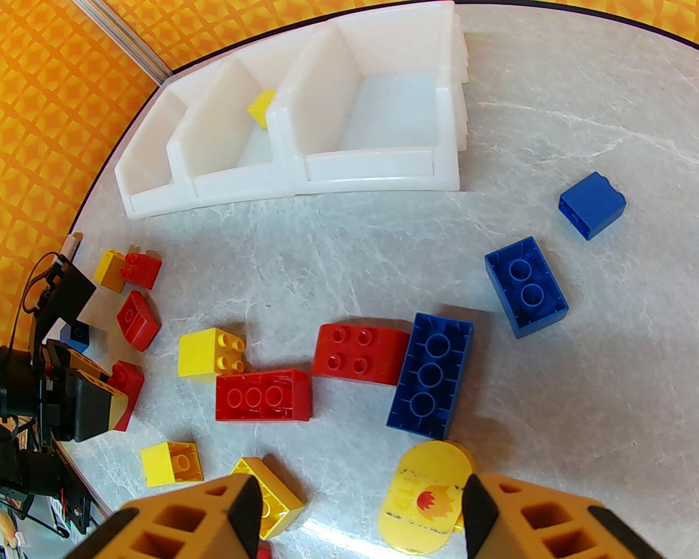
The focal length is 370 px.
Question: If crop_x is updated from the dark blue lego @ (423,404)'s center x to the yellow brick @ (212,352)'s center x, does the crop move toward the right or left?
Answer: left

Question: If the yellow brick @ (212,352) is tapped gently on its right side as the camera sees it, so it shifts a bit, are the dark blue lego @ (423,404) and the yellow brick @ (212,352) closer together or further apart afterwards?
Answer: further apart

